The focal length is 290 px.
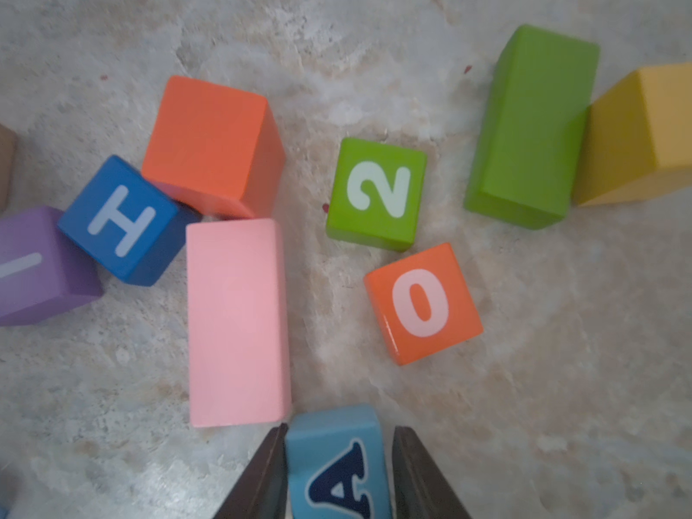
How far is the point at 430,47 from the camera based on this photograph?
0.414 feet

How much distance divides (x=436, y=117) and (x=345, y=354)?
0.311ft

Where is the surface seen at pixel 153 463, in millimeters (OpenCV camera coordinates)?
(-70, 69, 100)

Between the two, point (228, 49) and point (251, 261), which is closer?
point (251, 261)

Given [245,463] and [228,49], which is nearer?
[245,463]

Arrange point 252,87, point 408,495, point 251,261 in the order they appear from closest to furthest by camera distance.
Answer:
1. point 408,495
2. point 251,261
3. point 252,87

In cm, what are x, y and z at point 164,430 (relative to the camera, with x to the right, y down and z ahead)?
(-6.6, 5.8, 10.2)

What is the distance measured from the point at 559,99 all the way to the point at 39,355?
207 mm

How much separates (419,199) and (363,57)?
2.64 inches

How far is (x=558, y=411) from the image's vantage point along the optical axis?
105mm

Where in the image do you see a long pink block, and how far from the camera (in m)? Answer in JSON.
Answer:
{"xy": [237, 320], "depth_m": 0.093}

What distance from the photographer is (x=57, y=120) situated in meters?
0.120

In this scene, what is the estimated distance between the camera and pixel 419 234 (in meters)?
0.114

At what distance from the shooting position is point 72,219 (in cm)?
9.7

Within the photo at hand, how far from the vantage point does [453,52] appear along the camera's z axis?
0.413ft

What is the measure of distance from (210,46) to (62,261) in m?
0.097

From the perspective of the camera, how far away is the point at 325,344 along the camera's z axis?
107mm

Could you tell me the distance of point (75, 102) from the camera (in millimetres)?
121
